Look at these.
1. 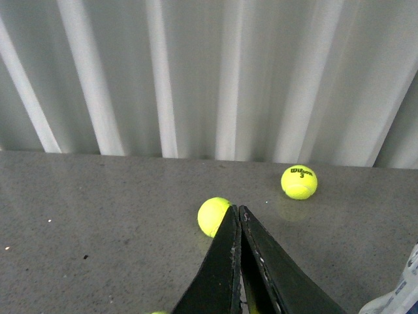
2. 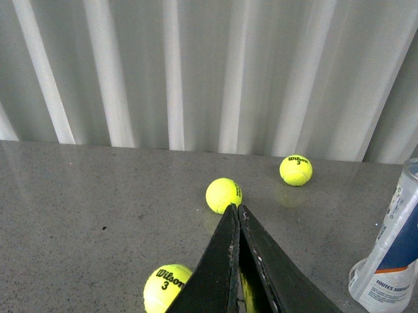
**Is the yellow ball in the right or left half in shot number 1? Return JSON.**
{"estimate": "right"}

